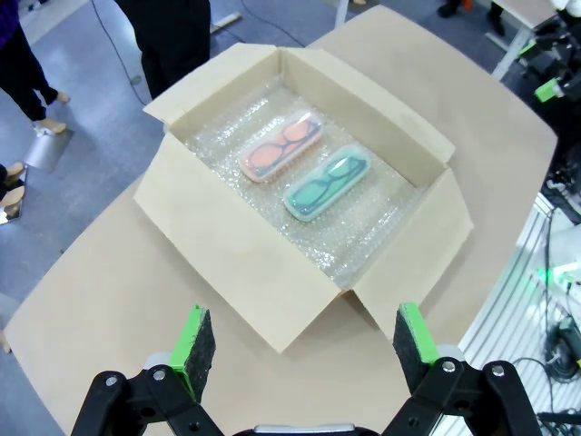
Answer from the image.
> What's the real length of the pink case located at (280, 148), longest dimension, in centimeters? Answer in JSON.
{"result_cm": 16.4}
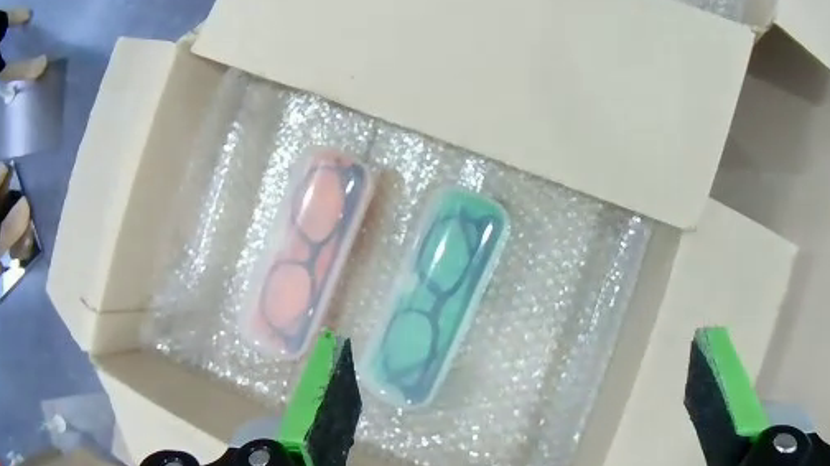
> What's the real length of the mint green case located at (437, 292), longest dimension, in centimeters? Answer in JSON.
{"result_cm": 16.1}
